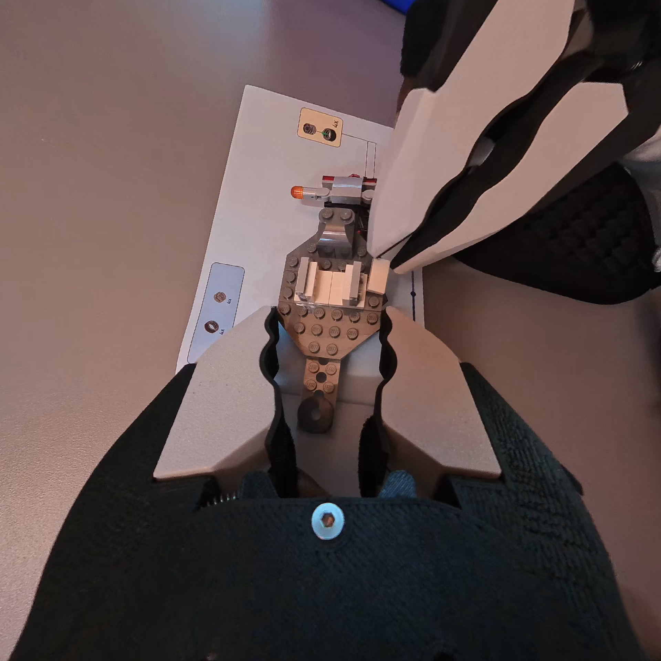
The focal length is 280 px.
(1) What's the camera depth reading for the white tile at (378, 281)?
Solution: 12.3 cm
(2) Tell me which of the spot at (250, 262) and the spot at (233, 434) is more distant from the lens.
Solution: the spot at (250, 262)
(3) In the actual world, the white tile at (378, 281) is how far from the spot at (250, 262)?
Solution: 7.3 cm
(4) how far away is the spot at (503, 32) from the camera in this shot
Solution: 7.6 cm
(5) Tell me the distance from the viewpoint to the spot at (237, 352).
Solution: 9.6 cm
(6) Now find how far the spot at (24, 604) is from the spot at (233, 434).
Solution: 11.8 cm
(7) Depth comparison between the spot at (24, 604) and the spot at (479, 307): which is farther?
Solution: the spot at (479, 307)
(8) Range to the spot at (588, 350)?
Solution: 19.0 cm
